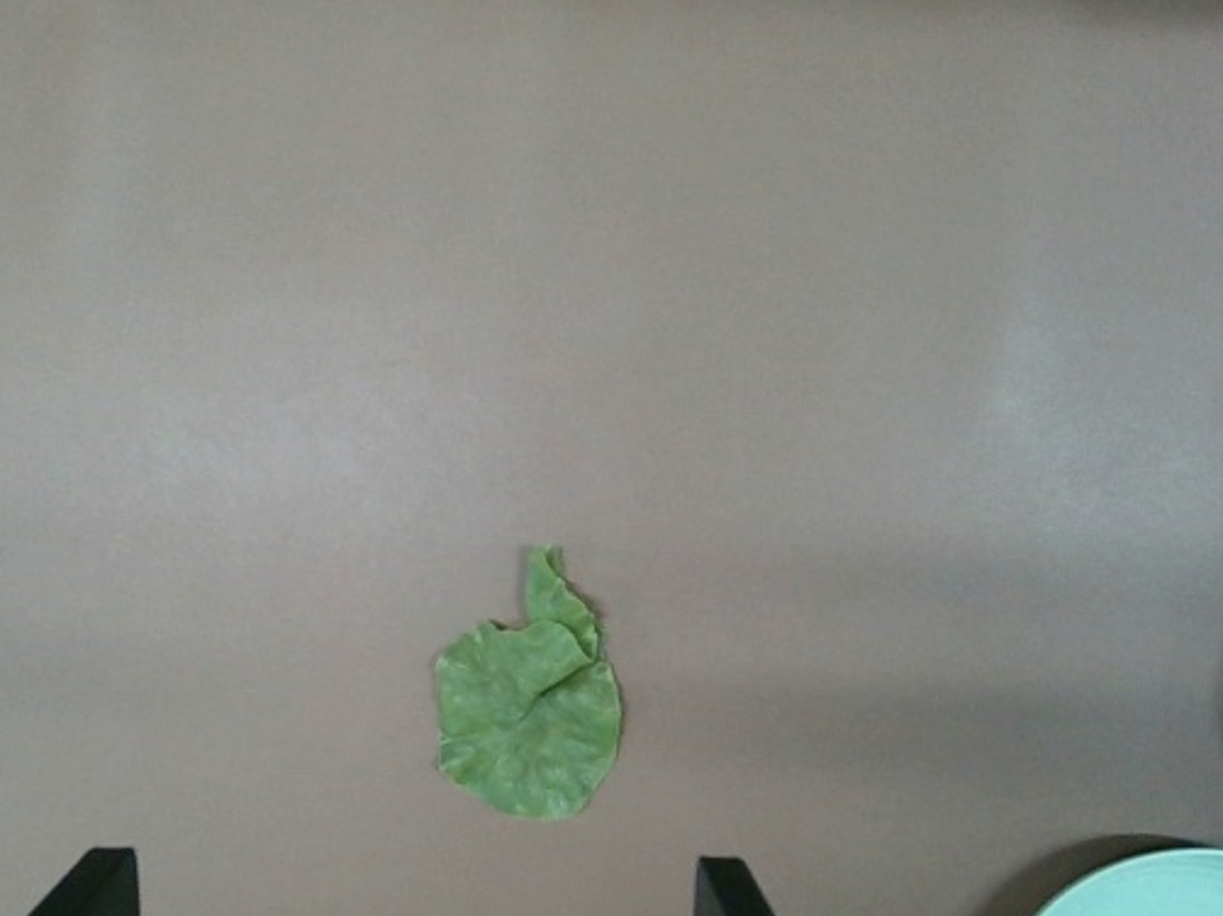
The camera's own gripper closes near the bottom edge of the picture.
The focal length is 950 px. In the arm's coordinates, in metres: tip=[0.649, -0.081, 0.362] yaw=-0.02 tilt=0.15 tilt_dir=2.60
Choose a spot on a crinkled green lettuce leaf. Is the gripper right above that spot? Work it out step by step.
Crinkled green lettuce leaf: pixel (527, 695)
Going straight down, the gripper lands at: (545, 652)
Error right in the image ≈ -0.011 m
Error up in the image ≈ -0.024 m
Image right, in the arm's axes = (cos(yaw), sin(yaw)) = (cos(-0.02), sin(-0.02)) = (1.000, -0.020)
Image up, in the arm's axes = (-sin(yaw), cos(yaw)) = (0.020, 1.000)
Move = error right × image right + error up × image up = -0.011 × (1.000, -0.020) + (-0.024) × (0.020, 1.000) = (-0.011, -0.024) m
Goal = tip + move = (0.649, -0.081) + (-0.011, -0.024) = (0.638, -0.105) m
Distance to move = √((-0.011)² + (-0.024)²) = 0.026 m
Lined up (within 0.02 m)? 0.026 ≥ 0.02, so no
